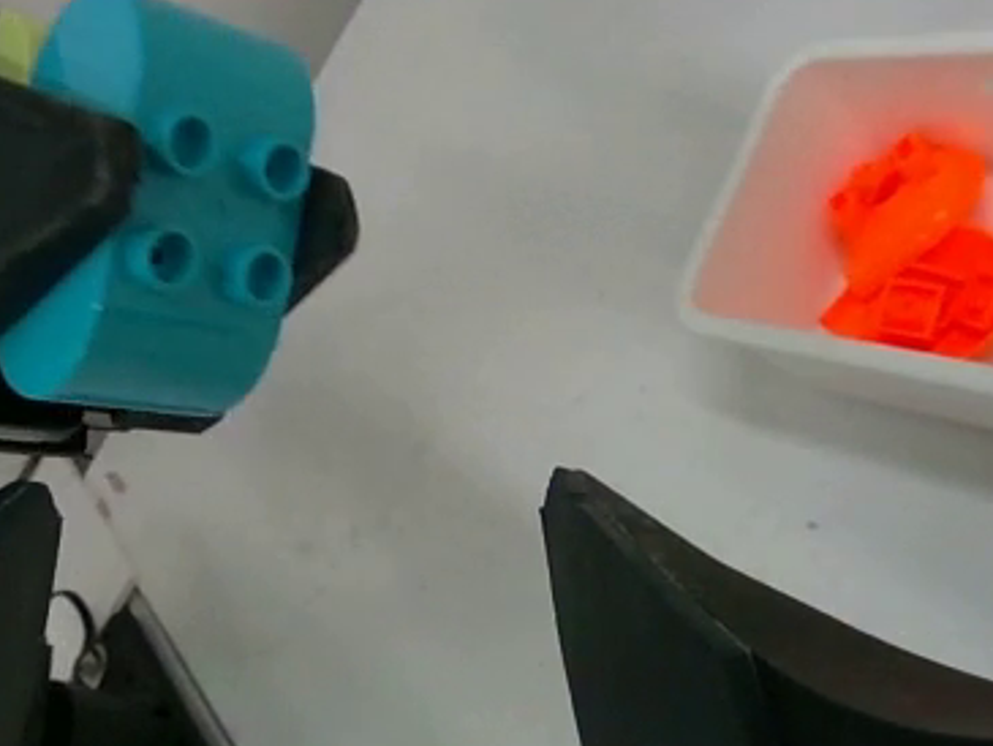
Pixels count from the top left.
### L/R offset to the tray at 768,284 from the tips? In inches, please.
Right 5.5 in.

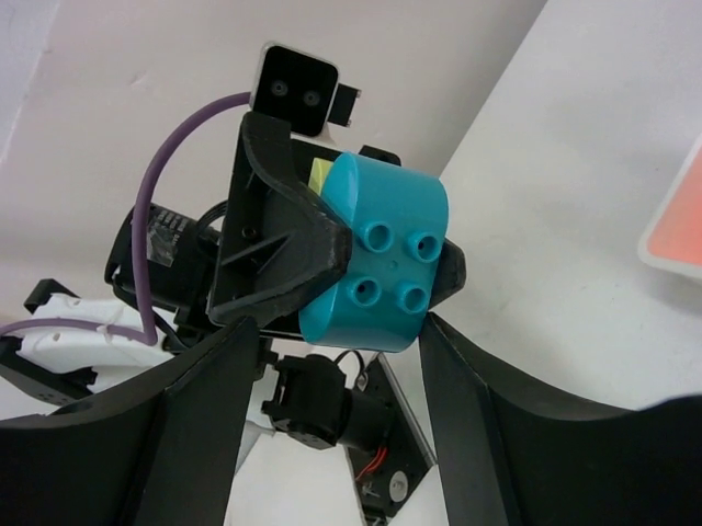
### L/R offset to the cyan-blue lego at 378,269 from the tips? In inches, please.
Right 0.5 in.

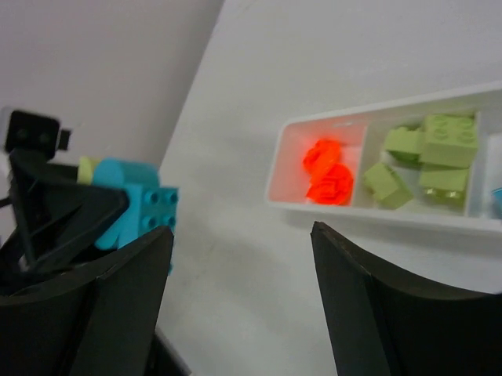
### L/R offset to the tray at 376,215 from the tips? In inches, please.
Right 3.8 in.

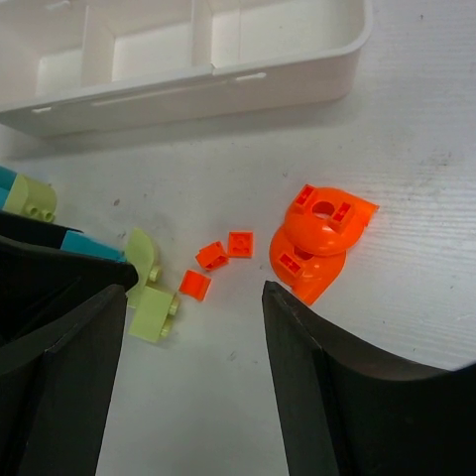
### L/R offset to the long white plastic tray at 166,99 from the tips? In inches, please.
Left 0.8 in.

